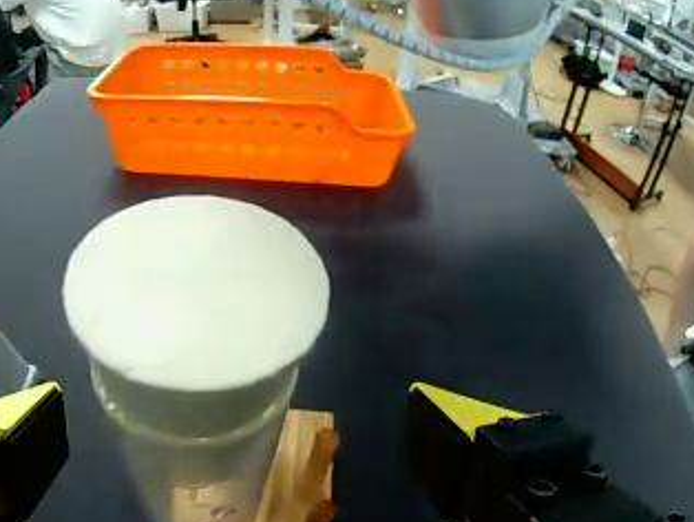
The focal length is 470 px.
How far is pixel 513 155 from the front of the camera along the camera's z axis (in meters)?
0.545

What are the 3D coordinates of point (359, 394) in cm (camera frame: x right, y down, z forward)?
(1.0, 8.2, 28.2)

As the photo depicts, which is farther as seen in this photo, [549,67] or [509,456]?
[549,67]

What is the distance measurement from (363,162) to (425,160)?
113mm

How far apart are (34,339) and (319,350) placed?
7.56 inches

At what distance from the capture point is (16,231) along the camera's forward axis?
32.7cm

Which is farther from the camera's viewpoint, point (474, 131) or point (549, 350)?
point (474, 131)

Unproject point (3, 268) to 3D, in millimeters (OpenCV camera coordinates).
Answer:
(-264, 12, 295)

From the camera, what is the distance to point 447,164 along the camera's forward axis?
0.502 m

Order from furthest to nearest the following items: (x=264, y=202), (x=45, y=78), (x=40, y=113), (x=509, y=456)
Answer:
(x=45, y=78), (x=40, y=113), (x=264, y=202), (x=509, y=456)

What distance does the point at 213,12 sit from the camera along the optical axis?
10.951ft

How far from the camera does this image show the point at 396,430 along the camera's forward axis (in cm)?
26.7

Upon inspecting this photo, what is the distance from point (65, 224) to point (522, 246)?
1.338ft

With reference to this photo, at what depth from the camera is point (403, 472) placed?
0.813 feet

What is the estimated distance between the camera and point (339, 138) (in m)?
0.393

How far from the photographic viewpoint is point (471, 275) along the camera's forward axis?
1.234 feet

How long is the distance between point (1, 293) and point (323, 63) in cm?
39.3

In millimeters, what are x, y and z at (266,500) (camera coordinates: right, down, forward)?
(-34, 120, 209)

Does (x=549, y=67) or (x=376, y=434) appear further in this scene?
(x=549, y=67)

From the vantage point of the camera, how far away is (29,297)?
28.3 centimetres

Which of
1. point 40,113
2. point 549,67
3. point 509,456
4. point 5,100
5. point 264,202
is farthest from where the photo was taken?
point 549,67

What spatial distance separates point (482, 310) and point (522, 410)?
0.088m

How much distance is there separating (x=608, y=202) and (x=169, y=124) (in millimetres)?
2244
